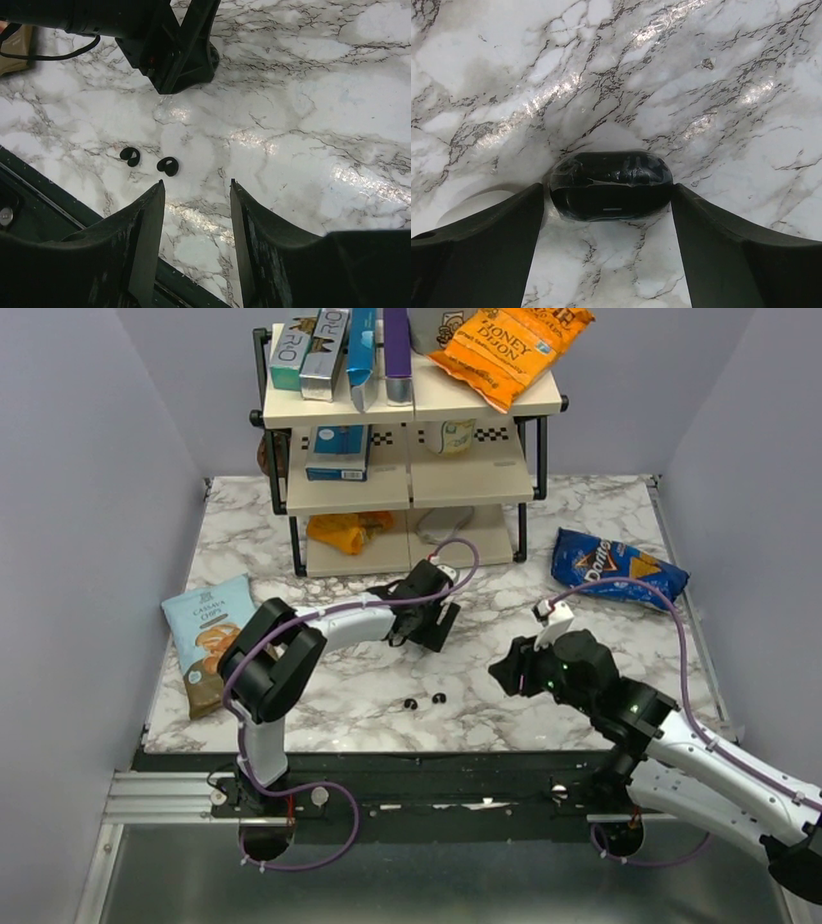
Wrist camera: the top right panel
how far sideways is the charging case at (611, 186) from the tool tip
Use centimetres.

right: 0.3 centimetres

